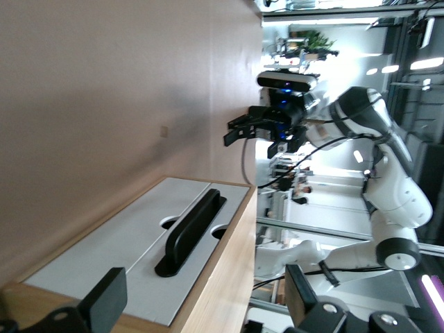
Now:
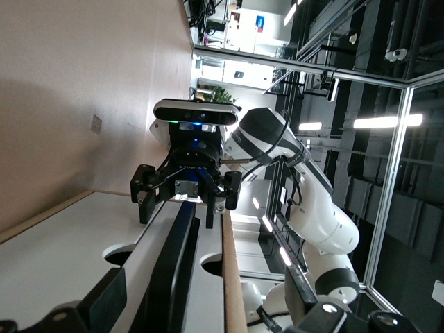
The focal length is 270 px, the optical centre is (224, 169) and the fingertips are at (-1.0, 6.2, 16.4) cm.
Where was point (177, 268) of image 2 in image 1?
[181, 235]
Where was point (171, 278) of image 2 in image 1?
[175, 240]
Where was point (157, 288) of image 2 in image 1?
[168, 245]
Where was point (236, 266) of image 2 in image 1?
[232, 232]
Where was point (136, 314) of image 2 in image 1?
[162, 258]
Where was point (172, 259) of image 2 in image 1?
[180, 230]
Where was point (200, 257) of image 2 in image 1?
[213, 226]
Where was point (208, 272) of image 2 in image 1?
[214, 236]
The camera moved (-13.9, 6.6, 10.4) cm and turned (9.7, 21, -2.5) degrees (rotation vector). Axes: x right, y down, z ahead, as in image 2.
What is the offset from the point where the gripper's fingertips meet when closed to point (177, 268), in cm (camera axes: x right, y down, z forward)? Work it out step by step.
Match in image 1: (181, 235)
Lens distortion: small
Corrected for the turn = (181, 235) rotated by (-9.7, -21, 2.5) degrees = (56, 296)
Disparity in x = 56 − 177 = -121 px
Pixels from centre = 56 − 224 = -168 px
Depth = (focal length × move right − pixels from centre × move ahead) / disparity = (270 × (-13.9) − (-168) × 10.4) / (-121) = (-3753 − (-1747.2)) / (-121) = -2005.8 / (-121) = 16.6 cm
Right of the camera = (x − centre x) × depth / focal length = (177 − 224) × 16.6 / 270 = -2.9 cm
Down from the camera = (y − centre y) × depth / focal length = (268 − 169) × 16.6 / 270 = 6.1 cm
Offset = (right, down, depth) − fingertips = (-2.9, 6.1, 16.6) − (-1.0, 6.2, 16.4) = (-1.9, -0.1, 0.2) cm
Between the fingers? yes
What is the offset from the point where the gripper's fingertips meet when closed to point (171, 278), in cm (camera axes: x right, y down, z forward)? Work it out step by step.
Match in image 1: (175, 240)
Lens distortion: small
Corrected for the turn = (175, 240) rotated by (-9.7, -21, 2.5) degrees = (47, 303)
Disparity in x = 47 − 171 = -124 px
Pixels from centre = 47 − 224 = -177 px
Depth = (focal length × move right − pixels from centre × move ahead) / disparity = (270 × (-13.9) − (-177) × 10.4) / (-124) = (-3753 − (-1840.8)) / (-124) = -1912.2 / (-124) = 15.4 cm
Right of the camera = (x − centre x) × depth / focal length = (171 − 224) × 15.4 / 270 = -3.0 cm
Down from the camera = (y − centre y) × depth / focal length = (278 − 169) × 15.4 / 270 = 6.2 cm
Offset = (right, down, depth) − fingertips = (-3.0, 6.2, 15.4) − (-1.0, 6.2, 16.4) = (-2.0, 0.0, -1.0) cm
Between the fingers? yes
